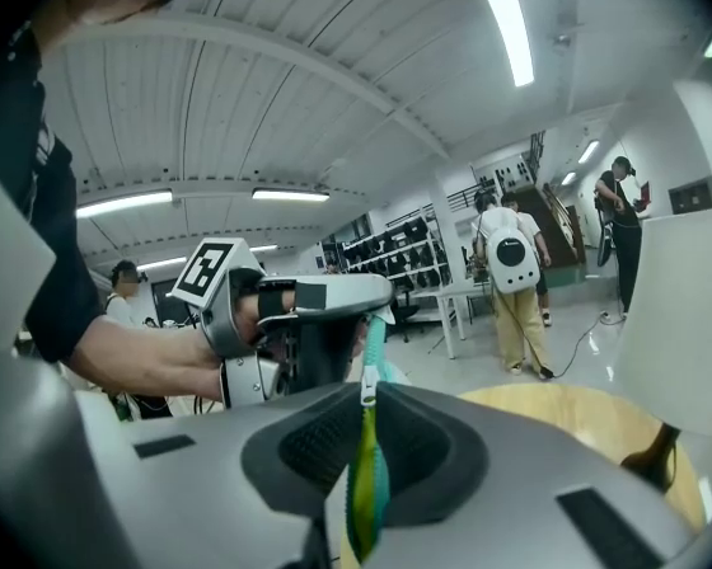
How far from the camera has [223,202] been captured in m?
2.734

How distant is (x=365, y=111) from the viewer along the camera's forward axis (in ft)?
5.743

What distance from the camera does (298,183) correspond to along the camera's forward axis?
2986 millimetres

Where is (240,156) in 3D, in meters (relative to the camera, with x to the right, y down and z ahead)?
(-1.444, -1.581, 1.951)

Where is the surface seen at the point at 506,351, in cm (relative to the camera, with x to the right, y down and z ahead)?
(123.9, 55.4, 127.5)

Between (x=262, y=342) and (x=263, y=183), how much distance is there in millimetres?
3229

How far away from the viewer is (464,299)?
2.754 metres

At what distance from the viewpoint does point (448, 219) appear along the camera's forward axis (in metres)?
2.948

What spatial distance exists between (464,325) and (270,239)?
191.71 inches

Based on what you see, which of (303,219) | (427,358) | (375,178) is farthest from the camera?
(303,219)

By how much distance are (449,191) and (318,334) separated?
966.2 cm

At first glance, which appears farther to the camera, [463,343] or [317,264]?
[317,264]

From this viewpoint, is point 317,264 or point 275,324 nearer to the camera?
point 275,324

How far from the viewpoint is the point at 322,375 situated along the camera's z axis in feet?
0.536

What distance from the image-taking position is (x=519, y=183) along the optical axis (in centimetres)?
647.1

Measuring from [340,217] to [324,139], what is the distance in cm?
256.0

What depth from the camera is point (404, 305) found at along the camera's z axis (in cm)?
339.6
